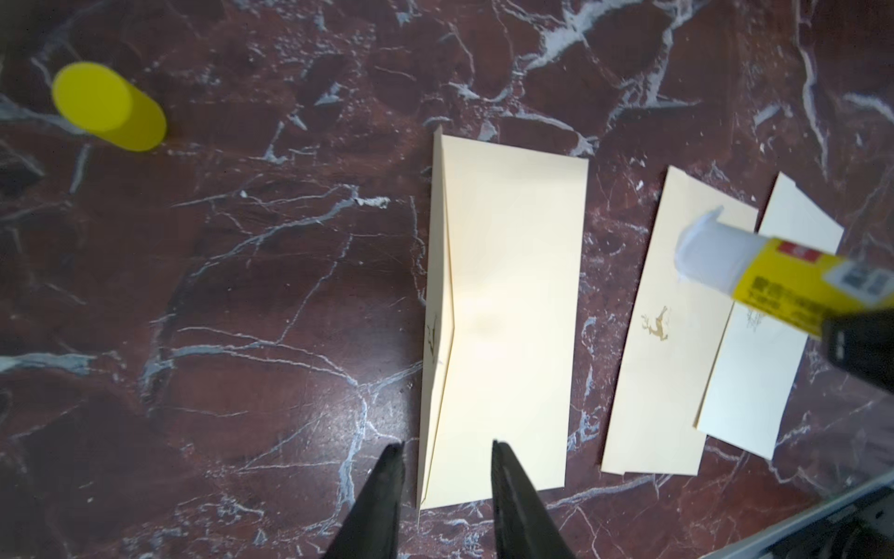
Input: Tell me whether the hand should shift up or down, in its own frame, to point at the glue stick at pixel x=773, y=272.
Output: Up
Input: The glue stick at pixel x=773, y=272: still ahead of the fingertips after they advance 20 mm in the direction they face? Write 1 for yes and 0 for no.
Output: 1
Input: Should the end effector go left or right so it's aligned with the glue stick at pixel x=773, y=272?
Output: Right
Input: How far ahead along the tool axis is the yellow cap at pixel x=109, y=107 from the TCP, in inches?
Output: 3.1 in
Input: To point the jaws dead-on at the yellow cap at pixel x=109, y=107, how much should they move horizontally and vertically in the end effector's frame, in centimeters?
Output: Left: 13.5 cm / up: 8.9 cm
